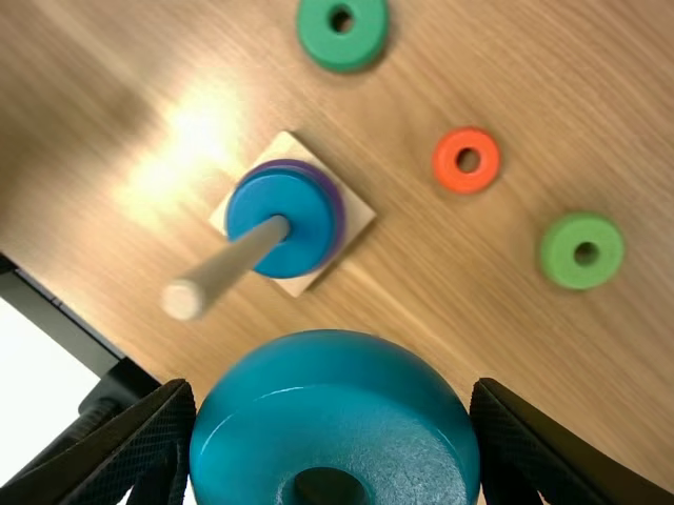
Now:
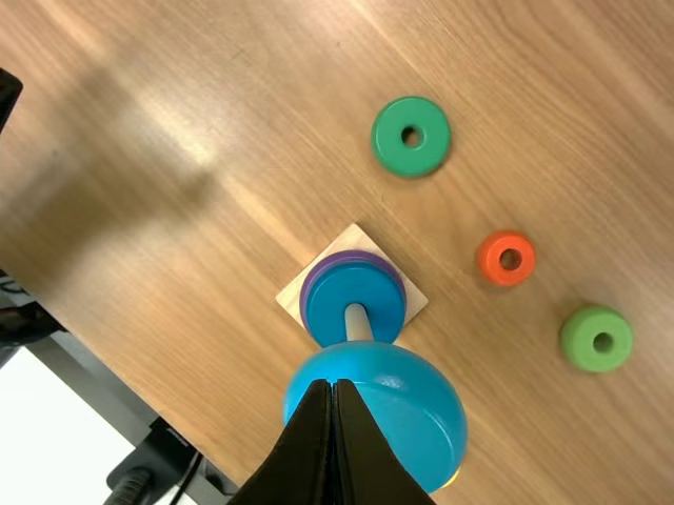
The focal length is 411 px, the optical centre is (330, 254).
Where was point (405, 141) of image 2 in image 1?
[339, 28]
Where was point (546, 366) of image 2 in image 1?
[522, 285]
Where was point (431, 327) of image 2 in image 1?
[386, 245]
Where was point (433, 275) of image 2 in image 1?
[384, 186]
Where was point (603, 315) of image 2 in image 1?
[586, 221]
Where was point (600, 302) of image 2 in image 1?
[585, 206]
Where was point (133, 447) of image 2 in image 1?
[98, 379]
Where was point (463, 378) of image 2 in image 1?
[427, 301]
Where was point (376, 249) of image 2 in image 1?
[311, 158]
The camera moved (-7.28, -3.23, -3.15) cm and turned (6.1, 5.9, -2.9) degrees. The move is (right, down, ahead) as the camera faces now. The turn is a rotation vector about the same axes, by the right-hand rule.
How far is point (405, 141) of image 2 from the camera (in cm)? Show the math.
In image 1: (339, 28)
Lens distortion: small
With the camera's turn undone = (339, 28) rotated by (-6.1, -5.9, 2.9) degrees = (307, 81)
Disparity in x = 307 - 405 = -98 px
Pixels from centre = 307 - 330 = -23 px
Depth = (focal length * move right - pixels from centre * move ahead) / disparity = (411 * (-7.28) - (-23) * (-3.15)) / (-98) = (-2992.08 - 72.45) / (-98) = -3064.53 / (-98) = 31.3 cm
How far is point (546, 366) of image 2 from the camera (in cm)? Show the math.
In image 1: (522, 285)
Lens distortion: small
With the camera's turn undone = (522, 285) rotated by (-6.1, -5.9, 2.9) degrees = (472, 336)
Disparity in x = 472 - 546 = -74 px
Pixels from centre = 472 - 330 = 142 px
Depth = (focal length * move right - pixels from centre * move ahead) / disparity = (411 * (-7.28) - 142 * (-3.15)) / (-74) = (-2992.08 - (-447.3)) / (-74) = -2544.78 / (-74) = 34.4 cm
